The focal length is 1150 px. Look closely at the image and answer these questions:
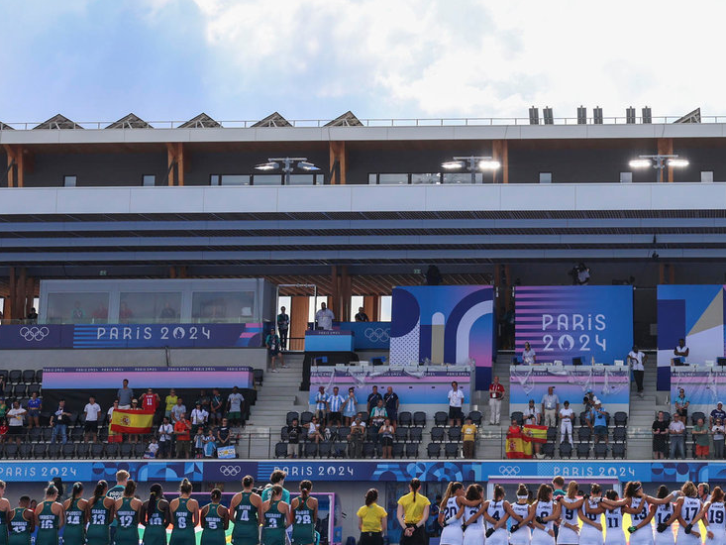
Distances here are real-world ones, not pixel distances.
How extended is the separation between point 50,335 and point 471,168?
48.7ft

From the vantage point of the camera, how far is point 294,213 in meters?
36.6

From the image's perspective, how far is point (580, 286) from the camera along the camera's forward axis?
36103 mm

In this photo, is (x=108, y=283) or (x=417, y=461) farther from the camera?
(x=108, y=283)

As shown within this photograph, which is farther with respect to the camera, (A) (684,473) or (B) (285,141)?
(B) (285,141)

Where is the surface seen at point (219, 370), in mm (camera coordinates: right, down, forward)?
(-4508, 3062, 36078)

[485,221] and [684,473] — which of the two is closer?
[684,473]

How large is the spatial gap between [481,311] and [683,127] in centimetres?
1048

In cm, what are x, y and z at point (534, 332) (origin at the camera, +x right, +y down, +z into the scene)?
(537, 188, 3618)

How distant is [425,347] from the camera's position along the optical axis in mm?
36292

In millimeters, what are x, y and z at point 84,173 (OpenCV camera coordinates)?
(-10511, -3722, 43308)

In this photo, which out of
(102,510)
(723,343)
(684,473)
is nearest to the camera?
(102,510)

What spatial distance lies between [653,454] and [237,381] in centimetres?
1292

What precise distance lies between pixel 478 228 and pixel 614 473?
10.9 m

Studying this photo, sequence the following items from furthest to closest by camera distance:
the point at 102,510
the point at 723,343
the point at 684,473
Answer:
the point at 723,343, the point at 684,473, the point at 102,510

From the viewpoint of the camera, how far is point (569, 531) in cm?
1799

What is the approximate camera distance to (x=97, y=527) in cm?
1812

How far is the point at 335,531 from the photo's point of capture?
29.7m

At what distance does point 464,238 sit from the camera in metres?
38.8

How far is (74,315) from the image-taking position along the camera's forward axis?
38.4 m

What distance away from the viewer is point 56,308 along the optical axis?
38.6 metres

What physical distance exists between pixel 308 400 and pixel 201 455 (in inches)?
182

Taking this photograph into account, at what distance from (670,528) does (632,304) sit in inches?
725
